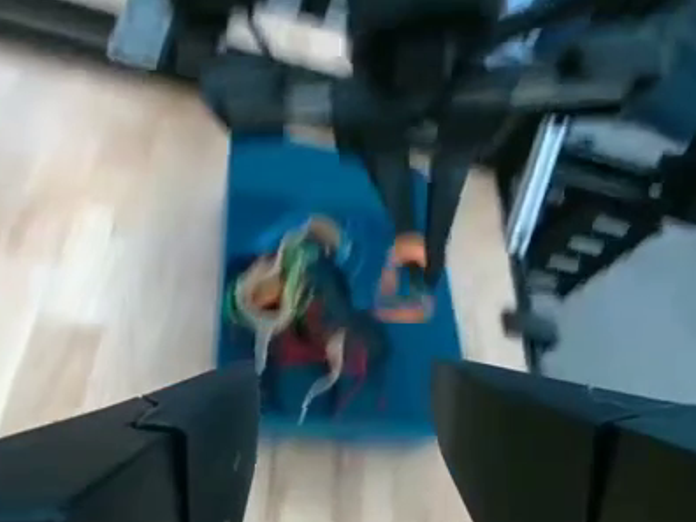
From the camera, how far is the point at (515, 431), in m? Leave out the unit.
0.081
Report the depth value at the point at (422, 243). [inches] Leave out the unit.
9.4
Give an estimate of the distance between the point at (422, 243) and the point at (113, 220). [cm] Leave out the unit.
32.4
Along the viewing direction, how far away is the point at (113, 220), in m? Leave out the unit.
0.467
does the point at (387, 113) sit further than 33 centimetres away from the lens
No
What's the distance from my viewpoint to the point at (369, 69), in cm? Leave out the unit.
23.5
